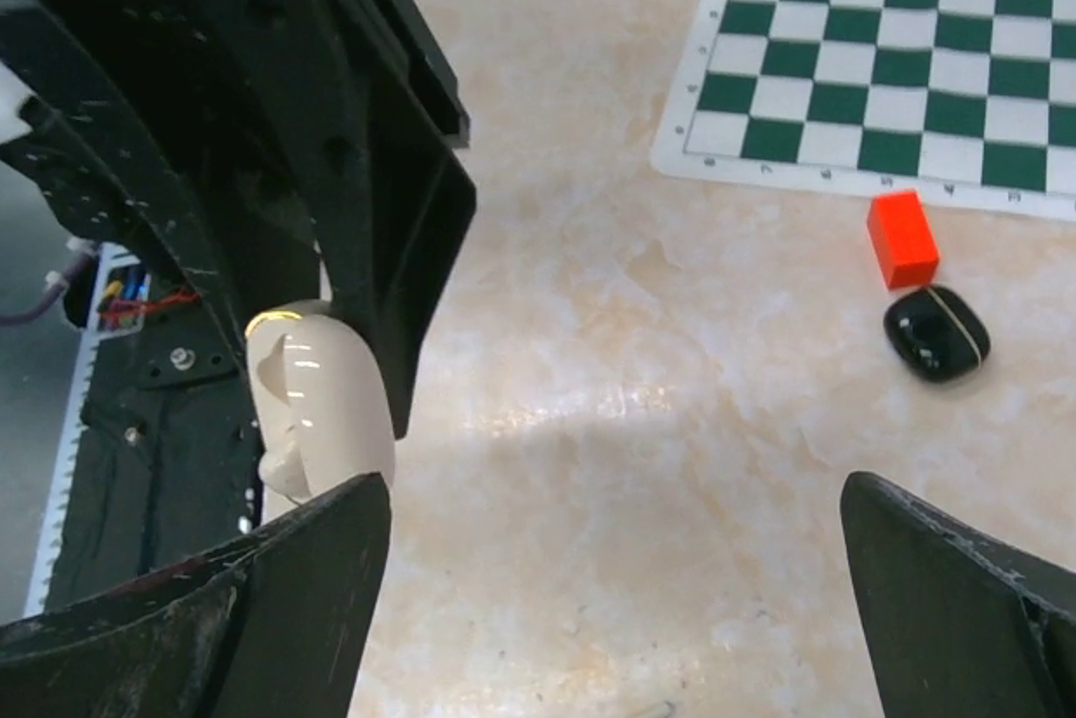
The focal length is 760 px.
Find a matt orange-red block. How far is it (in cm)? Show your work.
Location: (899, 230)
Edge pixels: (887, 195), (918, 286)
Size in pixels = √((918 - 887)² + (286 - 195)²) = 96 px
Actual size ≈ 5.5 cm
Depth = focal length × actual size / size in pixels = 760 × 5.5 / 96 = 43.5 cm
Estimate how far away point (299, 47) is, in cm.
14.6
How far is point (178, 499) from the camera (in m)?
0.431
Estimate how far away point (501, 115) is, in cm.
53.2
